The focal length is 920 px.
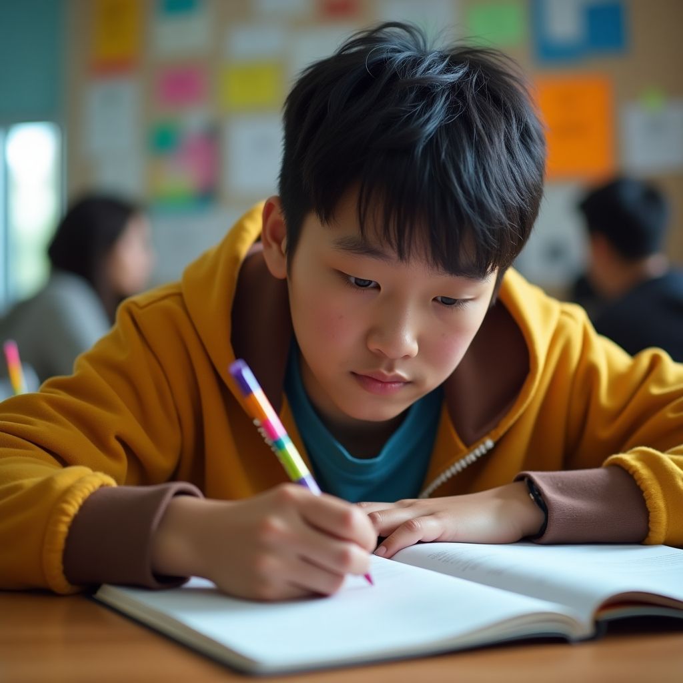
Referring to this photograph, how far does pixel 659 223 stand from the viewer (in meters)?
2.66

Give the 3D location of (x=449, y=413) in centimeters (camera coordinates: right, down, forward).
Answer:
(12, 8, 102)

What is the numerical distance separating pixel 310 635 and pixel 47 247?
8.63 feet

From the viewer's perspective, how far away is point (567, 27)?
3037 mm

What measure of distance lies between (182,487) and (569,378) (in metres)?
0.53

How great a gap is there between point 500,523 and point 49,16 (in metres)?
3.46

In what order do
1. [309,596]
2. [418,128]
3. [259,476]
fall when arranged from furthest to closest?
[259,476], [418,128], [309,596]

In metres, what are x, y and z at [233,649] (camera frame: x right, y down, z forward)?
(-0.06, 0.16, 0.48)

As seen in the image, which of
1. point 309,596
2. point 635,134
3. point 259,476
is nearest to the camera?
point 309,596

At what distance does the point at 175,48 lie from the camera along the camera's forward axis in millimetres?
3508

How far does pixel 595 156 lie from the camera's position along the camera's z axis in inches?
118

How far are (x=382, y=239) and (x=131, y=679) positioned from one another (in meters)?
0.44

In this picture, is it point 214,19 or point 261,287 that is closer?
point 261,287

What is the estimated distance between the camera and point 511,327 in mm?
1065

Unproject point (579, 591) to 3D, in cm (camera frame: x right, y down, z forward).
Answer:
(15, 16, 59)

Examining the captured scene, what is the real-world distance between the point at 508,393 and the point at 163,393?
0.38 m

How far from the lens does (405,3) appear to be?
3.24 m

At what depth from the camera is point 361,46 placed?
94cm

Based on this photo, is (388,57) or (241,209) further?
(241,209)

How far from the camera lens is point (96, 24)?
3.61 m

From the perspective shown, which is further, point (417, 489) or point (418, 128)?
point (417, 489)

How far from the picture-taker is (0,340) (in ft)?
7.97

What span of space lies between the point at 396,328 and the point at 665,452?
0.32m
